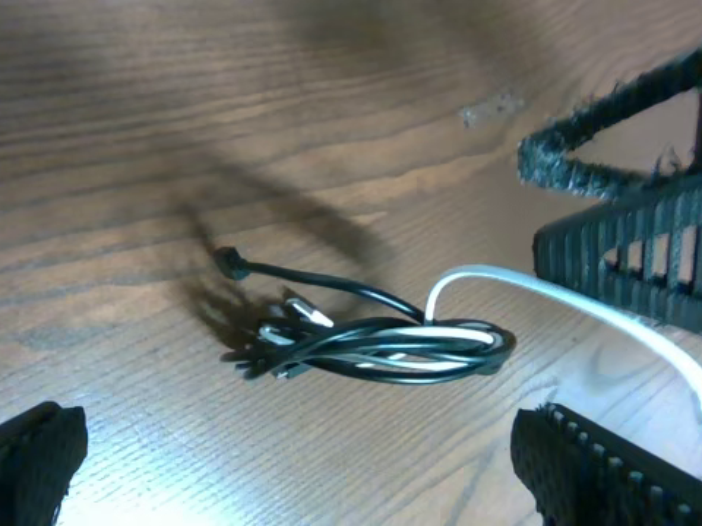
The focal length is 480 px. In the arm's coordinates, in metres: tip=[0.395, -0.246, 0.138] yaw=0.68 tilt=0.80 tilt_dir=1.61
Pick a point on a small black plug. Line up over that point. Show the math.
Small black plug: pixel (230, 262)
Spot straight below the gripper: (134, 378)
Offset right in the picture: about 0.042 m
Offset up in the picture: about 0.057 m
Picture right, in the arm's axes = (cos(yaw), sin(yaw)) = (cos(0.68), sin(0.68)) = (0.778, 0.629)
Picture up, in the arm's axes = (-sin(yaw), cos(yaw)) = (-0.629, 0.778)
Move = offset right * picture right + offset up * picture up = 0.042 * (0.778, 0.629) + 0.057 * (-0.629, 0.778) = (-0.003, 0.071) m
Goal = tip + move = (0.395, -0.246) + (-0.003, 0.071) = (0.392, -0.175) m
Distance to move = sqrt((-0.003)^2 + 0.071^2) = 0.071 m
Already lined up (within 0.02 m)? 0.071 >= 0.02, so no
